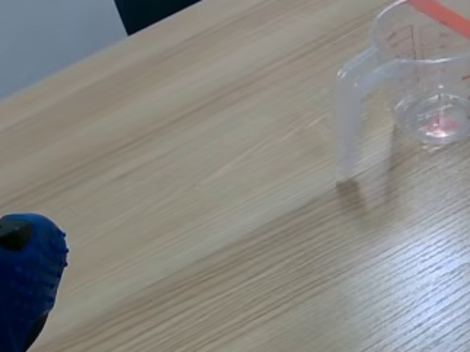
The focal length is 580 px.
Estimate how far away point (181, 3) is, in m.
0.776
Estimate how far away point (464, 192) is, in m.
0.393
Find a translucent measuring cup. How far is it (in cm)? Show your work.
Position in the image: (435, 43)
Endpoints: (394, 3), (441, 144)
Span in pixels = sqrt((441 - 394)^2 + (144 - 3)^2) = 149 px
True span: about 11.1 cm
Distance = focal length * true span / span in pixels = 580 * 11.1 / 149 = 43.2 cm
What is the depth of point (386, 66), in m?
0.379
